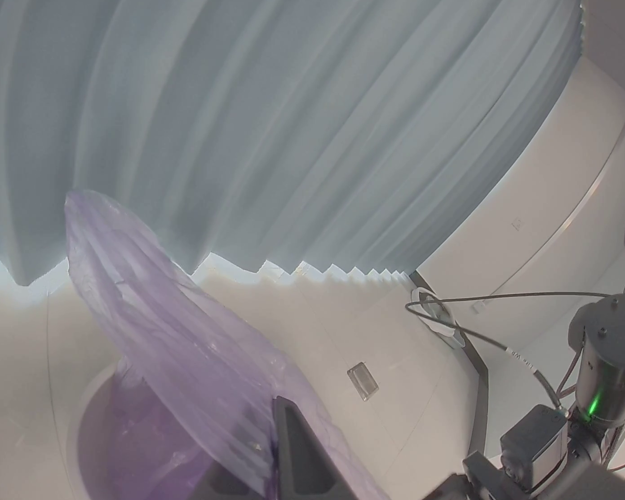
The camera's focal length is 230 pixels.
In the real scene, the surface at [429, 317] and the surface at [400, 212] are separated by 0.83 m, point to point.
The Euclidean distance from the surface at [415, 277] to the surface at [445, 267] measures 0.27 m.
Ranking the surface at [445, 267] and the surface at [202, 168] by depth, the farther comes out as the surface at [445, 267].
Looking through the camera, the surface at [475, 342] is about 1.64 m away.
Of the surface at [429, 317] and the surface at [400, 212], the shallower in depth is the surface at [400, 212].
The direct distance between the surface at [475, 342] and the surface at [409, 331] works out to 0.91 m.
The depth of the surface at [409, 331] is 1.25 m.
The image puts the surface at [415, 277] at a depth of 1.97 m.
